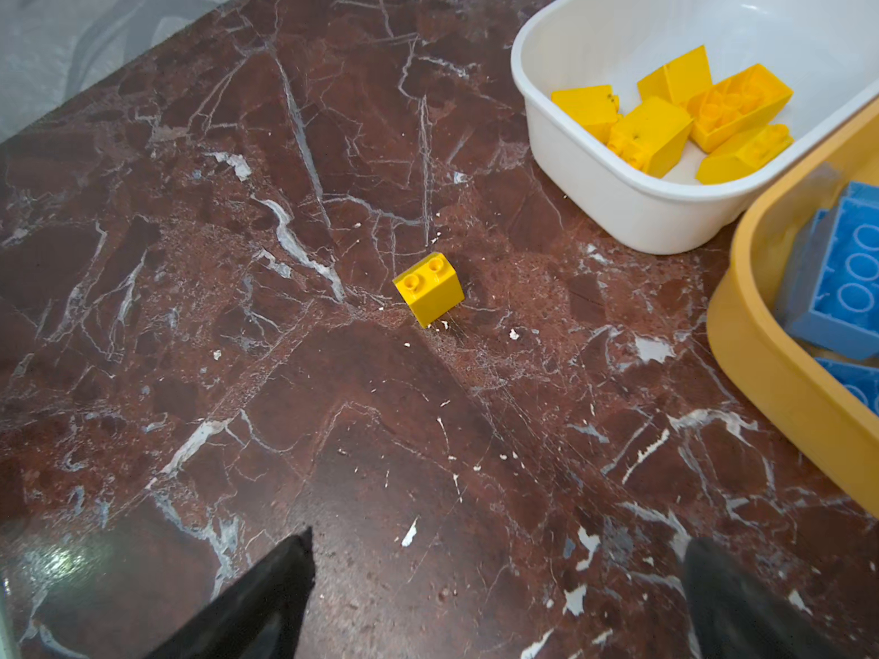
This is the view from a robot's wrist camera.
If the column index for the yellow brick at pixel column 680, row 80 were accidentally copied from the chunky yellow lego at pixel column 429, row 287, would it be too large or too small, with columns numbered left to right? too small
With pixel rows counted downward from the top edge, which has the smaller row number, the yellow brick at pixel column 680, row 80 or the chunky yellow lego at pixel column 429, row 287? the yellow brick
An instruction says 'move ___ from the yellow brick at pixel column 680, row 80 to reach the chunky yellow lego at pixel column 429, row 287' in the camera's view. Which word would make it wrong, right or left? right
To drag a selection box from the center of the yellow brick at pixel column 680, row 80 to the center of the chunky yellow lego at pixel column 429, row 287 in top-origin pixel coordinates, would the y displacement be negative or positive? positive
If the left and right halves of the photo were swapped, would the part of the white tub at pixel column 836, row 47 end up in the right half? no
